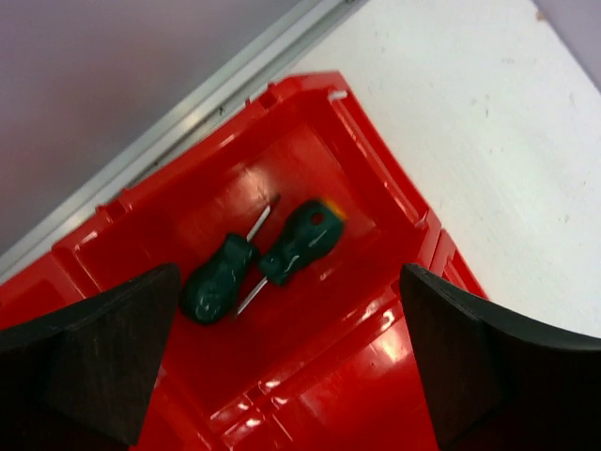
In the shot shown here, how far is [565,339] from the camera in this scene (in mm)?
68

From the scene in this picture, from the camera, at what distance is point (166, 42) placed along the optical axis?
185 millimetres

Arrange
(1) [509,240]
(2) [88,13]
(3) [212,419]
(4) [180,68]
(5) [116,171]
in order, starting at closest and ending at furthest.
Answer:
1. (2) [88,13]
2. (3) [212,419]
3. (4) [180,68]
4. (5) [116,171]
5. (1) [509,240]

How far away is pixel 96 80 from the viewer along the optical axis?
0.558ft

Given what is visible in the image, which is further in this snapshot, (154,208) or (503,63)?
(503,63)

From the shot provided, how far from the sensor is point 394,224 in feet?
0.763

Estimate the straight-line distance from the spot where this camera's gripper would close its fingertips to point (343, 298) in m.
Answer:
0.063

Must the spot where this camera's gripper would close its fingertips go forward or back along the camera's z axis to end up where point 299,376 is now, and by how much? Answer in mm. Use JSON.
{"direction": "forward", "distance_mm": 29}

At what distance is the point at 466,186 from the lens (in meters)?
0.264

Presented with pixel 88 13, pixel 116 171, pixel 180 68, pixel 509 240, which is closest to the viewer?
pixel 88 13

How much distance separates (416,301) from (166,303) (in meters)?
0.091

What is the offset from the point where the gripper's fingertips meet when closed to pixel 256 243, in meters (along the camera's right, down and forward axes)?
(-0.025, -0.007, 0.096)

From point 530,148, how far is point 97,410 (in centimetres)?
30.0

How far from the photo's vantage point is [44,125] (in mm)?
170

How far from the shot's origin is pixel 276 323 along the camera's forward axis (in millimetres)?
239

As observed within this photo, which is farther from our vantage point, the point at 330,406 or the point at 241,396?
the point at 330,406

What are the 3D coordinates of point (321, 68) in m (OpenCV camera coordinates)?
(0.013, -0.111, 0.250)

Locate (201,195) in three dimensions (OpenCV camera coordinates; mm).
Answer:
(-64, -22, 231)

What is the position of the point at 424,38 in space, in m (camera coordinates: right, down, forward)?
(0.086, -0.136, 0.256)

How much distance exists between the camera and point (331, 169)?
24.9 centimetres

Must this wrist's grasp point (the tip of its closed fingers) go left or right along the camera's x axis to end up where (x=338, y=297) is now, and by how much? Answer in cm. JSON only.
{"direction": "right", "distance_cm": 2.6}

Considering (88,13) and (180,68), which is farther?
(180,68)

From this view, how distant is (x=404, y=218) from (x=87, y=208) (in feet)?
0.687

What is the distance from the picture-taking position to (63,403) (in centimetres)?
7.9

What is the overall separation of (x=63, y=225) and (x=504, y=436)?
272 mm

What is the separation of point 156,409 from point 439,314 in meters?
0.137

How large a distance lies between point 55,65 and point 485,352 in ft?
0.592
